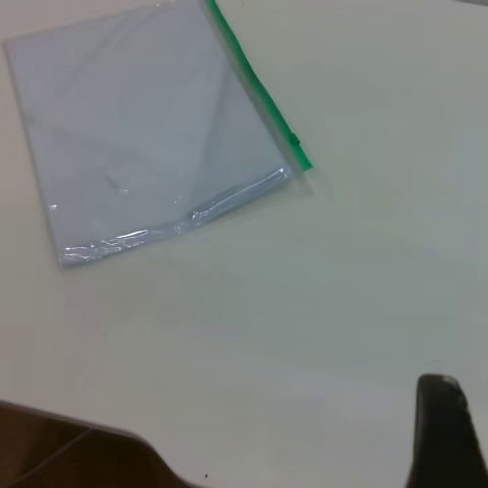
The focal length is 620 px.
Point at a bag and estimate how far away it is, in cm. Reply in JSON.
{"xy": [142, 132], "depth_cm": 61.2}
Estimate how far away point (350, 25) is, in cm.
69.9
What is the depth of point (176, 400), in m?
0.477
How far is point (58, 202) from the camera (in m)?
0.567
